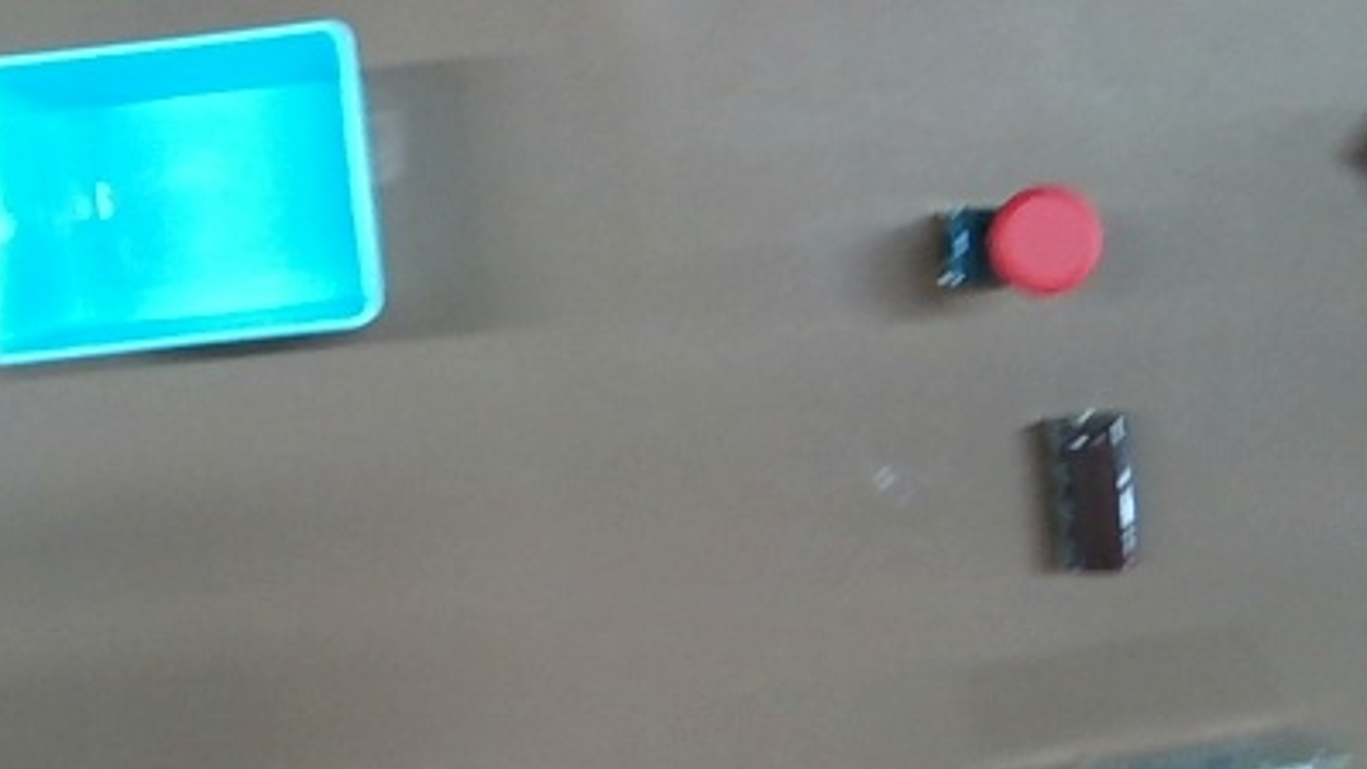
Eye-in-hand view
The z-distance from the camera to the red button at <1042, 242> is 46.4 cm.
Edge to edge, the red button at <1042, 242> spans 3.9 cm.
